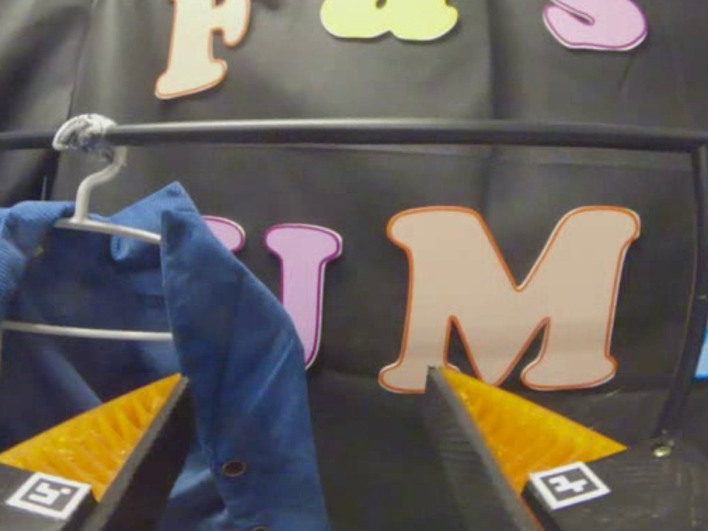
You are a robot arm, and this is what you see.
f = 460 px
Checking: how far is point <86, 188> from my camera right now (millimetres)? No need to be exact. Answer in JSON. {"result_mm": 296}
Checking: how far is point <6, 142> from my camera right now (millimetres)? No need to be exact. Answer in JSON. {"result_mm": 300}
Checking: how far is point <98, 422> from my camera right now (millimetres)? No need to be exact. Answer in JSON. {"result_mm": 106}
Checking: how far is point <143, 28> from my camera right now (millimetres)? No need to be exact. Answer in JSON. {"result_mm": 759}
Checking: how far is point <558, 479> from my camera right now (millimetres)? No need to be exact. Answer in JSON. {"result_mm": 76}
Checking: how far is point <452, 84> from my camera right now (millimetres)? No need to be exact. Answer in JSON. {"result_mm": 609}
